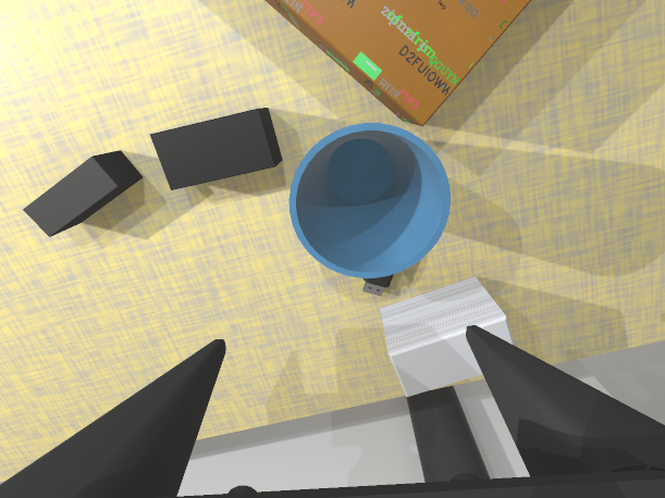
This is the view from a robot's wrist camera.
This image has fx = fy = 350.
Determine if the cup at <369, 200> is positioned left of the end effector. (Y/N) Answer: N
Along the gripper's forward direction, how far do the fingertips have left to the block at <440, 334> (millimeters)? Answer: 76 mm
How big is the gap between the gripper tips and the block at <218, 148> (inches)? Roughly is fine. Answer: 5 in
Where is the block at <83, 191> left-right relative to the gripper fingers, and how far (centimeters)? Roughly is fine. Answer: 15 cm left
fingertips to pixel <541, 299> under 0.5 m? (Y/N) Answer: Y
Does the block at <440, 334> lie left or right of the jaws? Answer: Right
